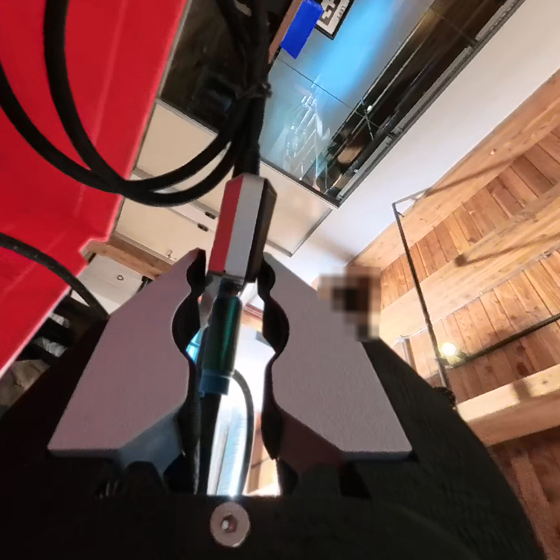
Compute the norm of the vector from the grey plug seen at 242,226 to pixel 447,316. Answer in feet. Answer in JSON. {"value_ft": 12.4}
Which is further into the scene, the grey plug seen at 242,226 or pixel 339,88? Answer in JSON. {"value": "pixel 339,88"}
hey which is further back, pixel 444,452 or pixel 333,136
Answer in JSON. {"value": "pixel 333,136"}
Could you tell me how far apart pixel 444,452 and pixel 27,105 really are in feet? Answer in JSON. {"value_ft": 0.8}
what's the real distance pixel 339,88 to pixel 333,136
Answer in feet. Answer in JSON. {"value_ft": 1.5}
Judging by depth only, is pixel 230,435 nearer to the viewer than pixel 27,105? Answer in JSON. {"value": false}
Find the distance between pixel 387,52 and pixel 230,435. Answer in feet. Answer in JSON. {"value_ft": 12.7}
